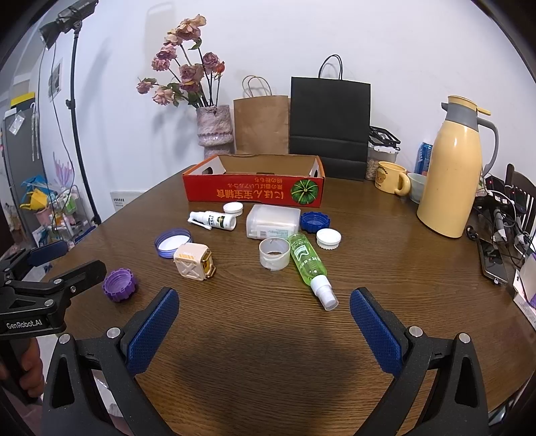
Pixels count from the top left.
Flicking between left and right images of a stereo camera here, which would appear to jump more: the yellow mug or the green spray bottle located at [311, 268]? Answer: The green spray bottle
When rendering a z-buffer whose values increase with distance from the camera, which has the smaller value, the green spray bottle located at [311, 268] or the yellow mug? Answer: The green spray bottle
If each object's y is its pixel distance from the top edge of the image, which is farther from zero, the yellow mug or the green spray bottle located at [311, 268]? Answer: The green spray bottle
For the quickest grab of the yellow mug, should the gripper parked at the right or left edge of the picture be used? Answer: Right
